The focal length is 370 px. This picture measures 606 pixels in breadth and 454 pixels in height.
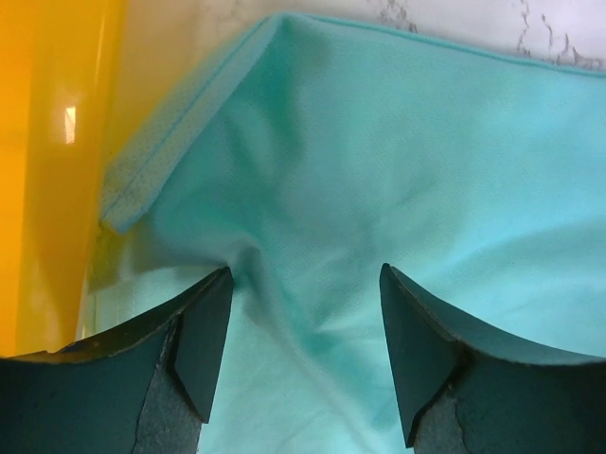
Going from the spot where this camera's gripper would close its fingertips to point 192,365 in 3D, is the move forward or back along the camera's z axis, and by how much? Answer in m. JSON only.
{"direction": "back", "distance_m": 0.051}

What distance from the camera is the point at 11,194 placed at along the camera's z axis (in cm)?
11.8

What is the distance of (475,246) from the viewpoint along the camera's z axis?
0.168m

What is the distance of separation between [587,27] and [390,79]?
0.079m

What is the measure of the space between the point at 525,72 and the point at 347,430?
191 mm

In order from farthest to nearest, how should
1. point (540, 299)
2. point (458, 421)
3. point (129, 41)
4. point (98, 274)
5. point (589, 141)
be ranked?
point (540, 299) → point (589, 141) → point (98, 274) → point (129, 41) → point (458, 421)

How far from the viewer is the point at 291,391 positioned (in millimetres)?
185

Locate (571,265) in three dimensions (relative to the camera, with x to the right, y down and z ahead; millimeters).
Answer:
(131, 18, 183)

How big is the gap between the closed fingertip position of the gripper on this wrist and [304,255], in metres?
0.009

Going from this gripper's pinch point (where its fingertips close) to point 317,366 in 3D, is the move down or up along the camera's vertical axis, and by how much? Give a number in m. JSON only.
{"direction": "down", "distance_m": 0.047}

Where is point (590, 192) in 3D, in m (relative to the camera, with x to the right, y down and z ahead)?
(0.132, -0.017, 0.172)

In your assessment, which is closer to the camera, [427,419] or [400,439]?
[427,419]

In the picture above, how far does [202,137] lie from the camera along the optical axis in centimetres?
12.9

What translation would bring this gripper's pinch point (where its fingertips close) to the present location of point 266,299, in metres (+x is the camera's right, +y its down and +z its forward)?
(-0.016, 0.011, 0.007)

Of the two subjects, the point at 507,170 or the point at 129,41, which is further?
the point at 507,170

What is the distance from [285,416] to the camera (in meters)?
0.191

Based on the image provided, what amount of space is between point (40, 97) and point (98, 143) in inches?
0.75

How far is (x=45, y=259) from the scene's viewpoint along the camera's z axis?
4.58 inches

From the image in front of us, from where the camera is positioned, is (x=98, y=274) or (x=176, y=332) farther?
(x=98, y=274)

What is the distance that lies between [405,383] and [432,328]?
3.3 cm

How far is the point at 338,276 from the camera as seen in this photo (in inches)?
6.32

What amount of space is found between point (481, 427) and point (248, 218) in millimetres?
103

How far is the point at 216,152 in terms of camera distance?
0.132 meters

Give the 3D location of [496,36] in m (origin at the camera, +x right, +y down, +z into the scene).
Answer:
(0.069, -0.070, 0.134)

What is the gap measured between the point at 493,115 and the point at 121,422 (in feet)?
0.512

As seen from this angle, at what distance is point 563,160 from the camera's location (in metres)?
0.161

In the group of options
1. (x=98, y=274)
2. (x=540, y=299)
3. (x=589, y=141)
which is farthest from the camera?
(x=540, y=299)
